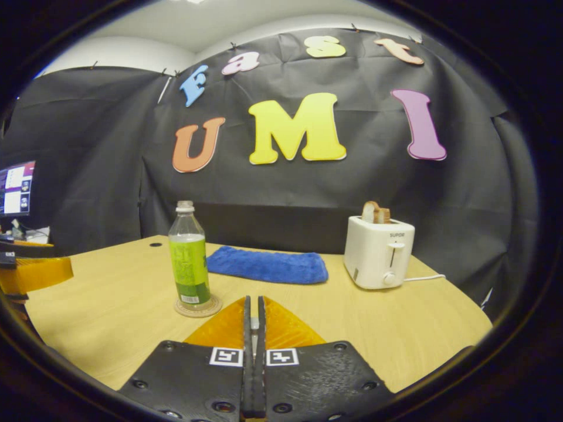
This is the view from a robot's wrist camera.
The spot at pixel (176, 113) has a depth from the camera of 86 centimetres.
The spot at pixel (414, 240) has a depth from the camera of 52 centimetres.
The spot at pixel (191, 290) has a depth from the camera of 24 centimetres.
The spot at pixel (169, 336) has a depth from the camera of 17 centimetres.
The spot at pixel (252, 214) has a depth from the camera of 68 centimetres.
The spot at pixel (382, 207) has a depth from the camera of 54 centimetres.
